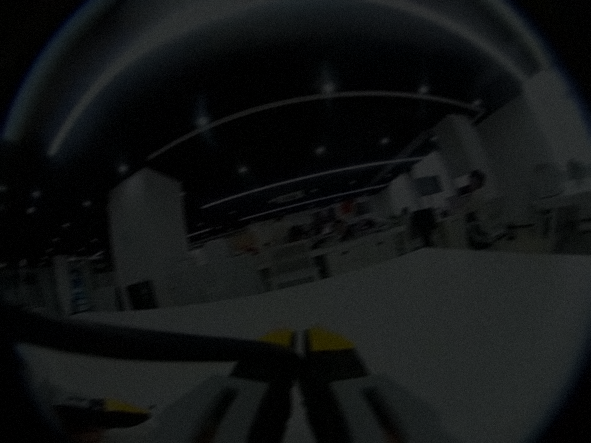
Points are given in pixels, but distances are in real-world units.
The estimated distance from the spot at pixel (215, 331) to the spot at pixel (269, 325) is 13 cm.
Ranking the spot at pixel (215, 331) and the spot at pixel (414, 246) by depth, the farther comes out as the spot at pixel (414, 246).
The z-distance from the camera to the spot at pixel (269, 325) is 38 cm.
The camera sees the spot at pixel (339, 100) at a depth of 244 cm.
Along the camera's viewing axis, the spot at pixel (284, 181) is 397 cm out.
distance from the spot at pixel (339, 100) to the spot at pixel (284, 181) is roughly 203 cm
